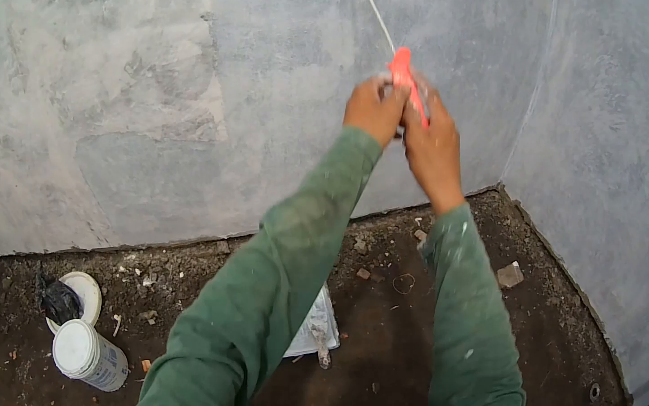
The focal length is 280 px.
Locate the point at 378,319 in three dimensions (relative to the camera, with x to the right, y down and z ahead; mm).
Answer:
(191, 401, 888)

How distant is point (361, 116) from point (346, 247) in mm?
836

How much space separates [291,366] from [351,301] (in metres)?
0.301

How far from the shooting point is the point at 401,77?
12.81 inches

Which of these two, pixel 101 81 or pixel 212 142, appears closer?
pixel 101 81

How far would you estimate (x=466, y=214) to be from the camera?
0.912 feet

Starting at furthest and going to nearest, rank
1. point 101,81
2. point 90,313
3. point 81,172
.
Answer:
point 90,313
point 81,172
point 101,81

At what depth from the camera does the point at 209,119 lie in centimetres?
65.4

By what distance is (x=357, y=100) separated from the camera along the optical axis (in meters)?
0.300

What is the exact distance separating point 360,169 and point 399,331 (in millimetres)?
788

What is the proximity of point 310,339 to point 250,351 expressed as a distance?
0.598 m

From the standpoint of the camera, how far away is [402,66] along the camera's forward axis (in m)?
0.325

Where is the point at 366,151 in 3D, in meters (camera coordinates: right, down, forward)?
(0.044, -0.052, 0.277)

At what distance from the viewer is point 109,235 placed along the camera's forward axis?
77.5 centimetres

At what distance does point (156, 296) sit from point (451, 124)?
3.194 feet

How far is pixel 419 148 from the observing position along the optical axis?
0.293 meters

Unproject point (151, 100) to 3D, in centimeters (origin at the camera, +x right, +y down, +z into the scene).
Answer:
(-42.9, -25.4, 56.2)

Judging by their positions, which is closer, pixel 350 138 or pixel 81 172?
pixel 350 138

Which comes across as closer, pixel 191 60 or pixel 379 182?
pixel 191 60

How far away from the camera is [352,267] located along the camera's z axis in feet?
3.321

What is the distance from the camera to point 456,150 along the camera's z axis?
0.300 metres

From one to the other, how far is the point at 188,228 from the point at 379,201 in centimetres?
72.7

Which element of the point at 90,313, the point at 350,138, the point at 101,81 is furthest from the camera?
the point at 90,313
